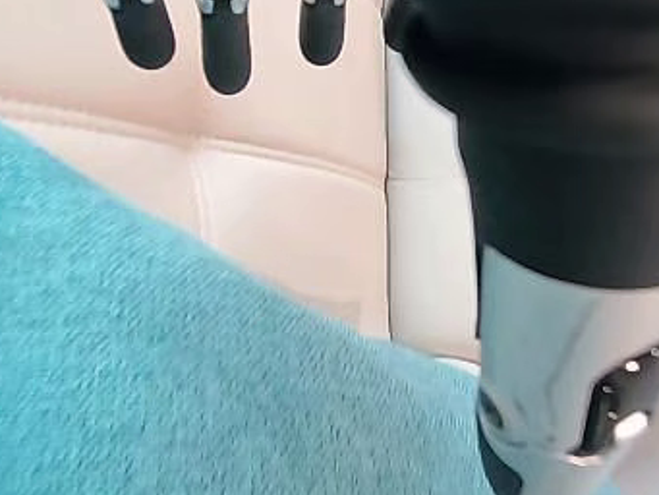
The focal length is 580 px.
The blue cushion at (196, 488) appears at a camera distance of 13.8 centimeters.
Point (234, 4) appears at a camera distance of 16.0 centimeters.
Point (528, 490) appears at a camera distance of 9.4 centimeters.
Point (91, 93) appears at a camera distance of 28.6 centimeters.
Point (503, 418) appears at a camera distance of 8.6 centimeters.
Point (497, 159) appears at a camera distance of 6.1 centimeters.
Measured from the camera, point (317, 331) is 17.1 centimeters away.
